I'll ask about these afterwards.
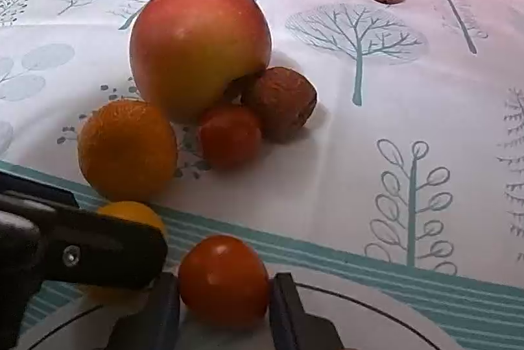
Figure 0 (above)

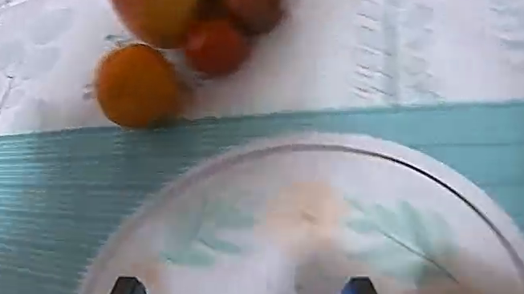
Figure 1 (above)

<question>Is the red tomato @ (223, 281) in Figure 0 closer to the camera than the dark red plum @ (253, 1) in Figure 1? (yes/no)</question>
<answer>Yes.</answer>
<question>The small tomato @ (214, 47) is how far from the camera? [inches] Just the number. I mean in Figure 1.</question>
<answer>8.8</answer>
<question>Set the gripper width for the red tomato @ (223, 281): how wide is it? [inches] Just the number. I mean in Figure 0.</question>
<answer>1.1</answer>
